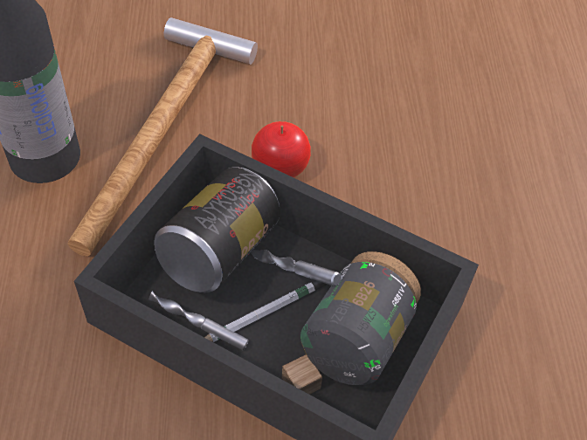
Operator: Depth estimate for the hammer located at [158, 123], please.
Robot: 911 mm
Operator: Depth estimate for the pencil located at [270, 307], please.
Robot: 798 mm
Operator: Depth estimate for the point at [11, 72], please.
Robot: 758 mm
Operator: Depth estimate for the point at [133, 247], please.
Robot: 785 mm
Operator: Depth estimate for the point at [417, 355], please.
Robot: 706 mm
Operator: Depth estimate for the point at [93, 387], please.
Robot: 757 mm
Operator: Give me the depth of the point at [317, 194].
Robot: 800 mm
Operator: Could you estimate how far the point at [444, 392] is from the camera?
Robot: 769 mm
